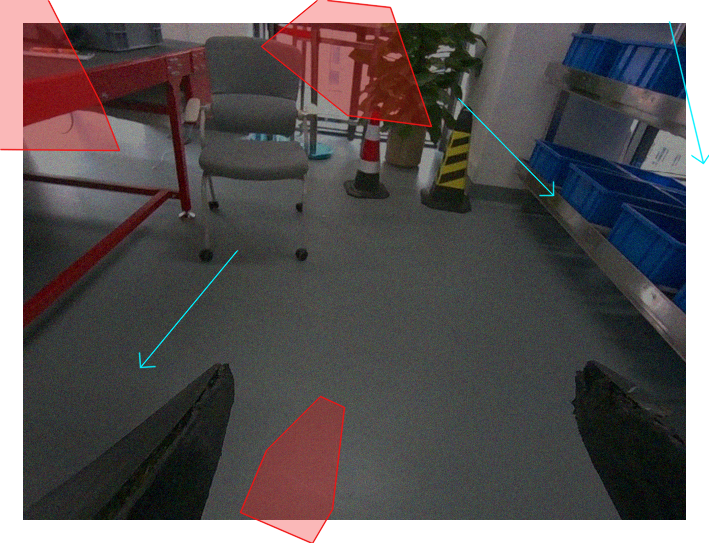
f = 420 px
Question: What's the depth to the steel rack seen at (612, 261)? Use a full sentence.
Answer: Along the camera's viewing axis, the steel rack seen at (612, 261) is 168 centimetres out.

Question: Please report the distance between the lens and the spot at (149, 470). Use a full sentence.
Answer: The camera is separated from the spot at (149, 470) by 7 centimetres.

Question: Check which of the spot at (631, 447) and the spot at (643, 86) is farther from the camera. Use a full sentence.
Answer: Comparing the spot at (631, 447) with the spot at (643, 86), the object at greater depth is the spot at (643, 86).

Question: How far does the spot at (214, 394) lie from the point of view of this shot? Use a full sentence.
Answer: The distance between the camera and the spot at (214, 394) comes out to 9 centimetres.

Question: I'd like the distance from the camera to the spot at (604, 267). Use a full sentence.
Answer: From the viewpoint of this photo, the spot at (604, 267) is 172 centimetres away.

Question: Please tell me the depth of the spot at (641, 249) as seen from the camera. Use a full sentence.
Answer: The depth at the spot at (641, 249) is 157 centimetres.

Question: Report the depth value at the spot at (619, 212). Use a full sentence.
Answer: The spot at (619, 212) appears at a camera distance of 187 centimetres.

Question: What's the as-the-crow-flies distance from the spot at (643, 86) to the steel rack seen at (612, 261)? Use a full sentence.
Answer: The Euclidean distance from the spot at (643, 86) to the steel rack seen at (612, 261) measures 71 centimetres.

